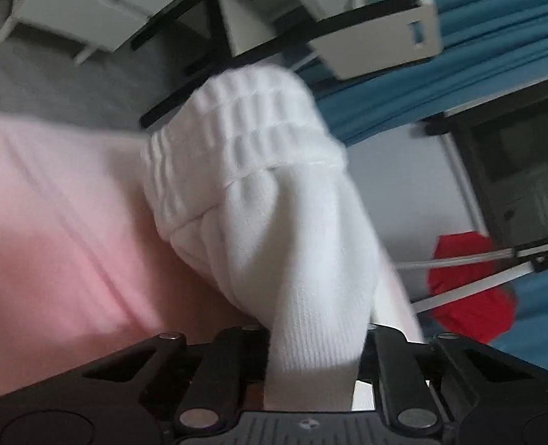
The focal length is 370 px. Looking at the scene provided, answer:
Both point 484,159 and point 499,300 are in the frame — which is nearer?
point 499,300

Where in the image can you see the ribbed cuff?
[236,132]

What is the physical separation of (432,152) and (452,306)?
30.01 inches

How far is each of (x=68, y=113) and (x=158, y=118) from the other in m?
0.350

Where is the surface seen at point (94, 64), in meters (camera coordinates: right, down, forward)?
(-0.632, -0.538, 1.110)

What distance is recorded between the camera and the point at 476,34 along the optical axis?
4.785 feet

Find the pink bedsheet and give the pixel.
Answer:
[16, 232]

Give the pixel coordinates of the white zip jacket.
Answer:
[287,232]

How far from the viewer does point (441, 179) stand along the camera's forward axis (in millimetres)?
1608

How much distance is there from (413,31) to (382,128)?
66.7 cm

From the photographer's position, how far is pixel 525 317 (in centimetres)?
132.9

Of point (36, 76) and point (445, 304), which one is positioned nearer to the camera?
point (36, 76)

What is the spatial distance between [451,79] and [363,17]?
776 mm

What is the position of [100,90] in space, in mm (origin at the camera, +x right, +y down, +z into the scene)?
(-589, -435, 1106)

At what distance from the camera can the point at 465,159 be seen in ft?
5.164

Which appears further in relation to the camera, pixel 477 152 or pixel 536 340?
pixel 477 152

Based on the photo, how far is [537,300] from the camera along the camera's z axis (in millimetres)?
1320

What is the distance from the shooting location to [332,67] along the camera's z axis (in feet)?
3.894

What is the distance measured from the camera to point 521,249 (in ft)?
3.318

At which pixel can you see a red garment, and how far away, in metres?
[473, 301], 1.200 metres

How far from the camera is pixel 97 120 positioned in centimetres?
106.9
